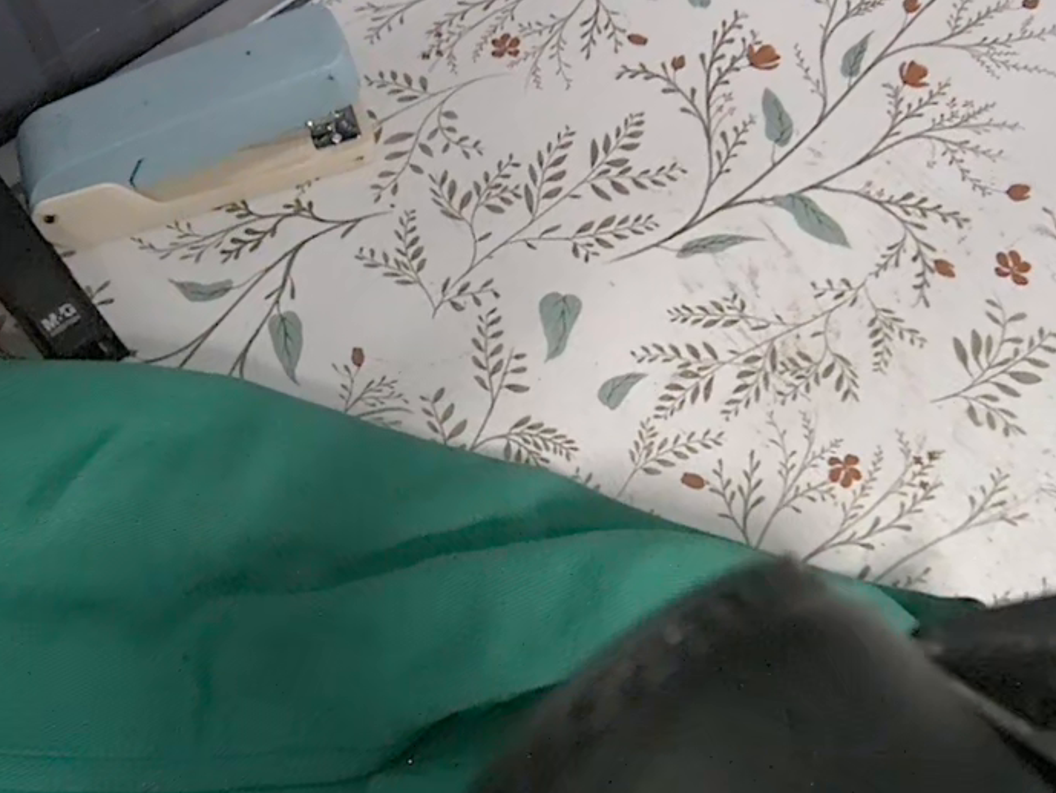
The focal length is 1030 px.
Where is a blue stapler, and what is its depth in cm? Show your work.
Location: (223, 125)
Endpoints: (24, 181), (357, 78)
Size in the image = √((357 − 24)² + (181 − 78)²) = 349 px
Real size ≈ 14.2 cm
Distance from the camera = focal length × real size / size in the image = 1030 × 14.2 / 349 = 41.9 cm
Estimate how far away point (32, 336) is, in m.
0.408
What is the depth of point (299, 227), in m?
0.466
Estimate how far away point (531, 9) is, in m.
0.517
